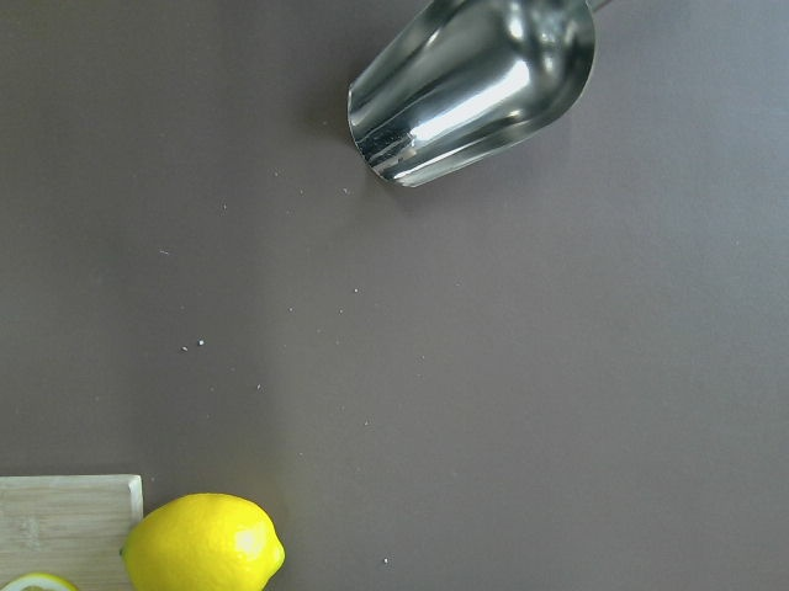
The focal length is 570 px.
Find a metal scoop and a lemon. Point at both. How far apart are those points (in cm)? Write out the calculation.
Metal scoop: pixel (481, 73), depth ~ 33.3 cm
Lemon: pixel (206, 541), depth ~ 32.1 cm
Offset across the image ~ 31.1 cm
Depth offset = 33.3 - 32.1 = 1.2 cm
Distance = sqrt(offset across the image**2 + depth offset**2) = sqrt(31.1**2 + 1.2**2) = 31.1 cm
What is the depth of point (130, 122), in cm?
34.8
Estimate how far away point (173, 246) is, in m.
0.36
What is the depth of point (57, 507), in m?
0.36
